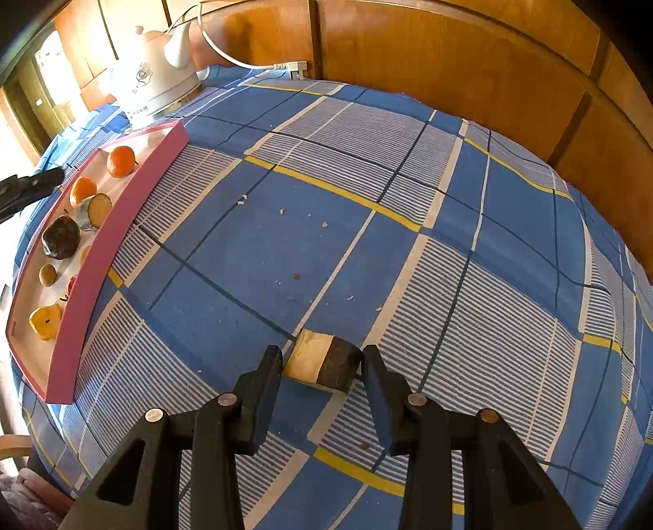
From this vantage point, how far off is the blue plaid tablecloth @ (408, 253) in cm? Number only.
15.9
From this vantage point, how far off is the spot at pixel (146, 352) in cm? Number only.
13.3
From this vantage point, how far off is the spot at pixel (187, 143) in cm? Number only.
22.1
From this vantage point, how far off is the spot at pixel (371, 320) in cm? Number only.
14.2
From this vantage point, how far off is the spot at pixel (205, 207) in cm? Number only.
18.2
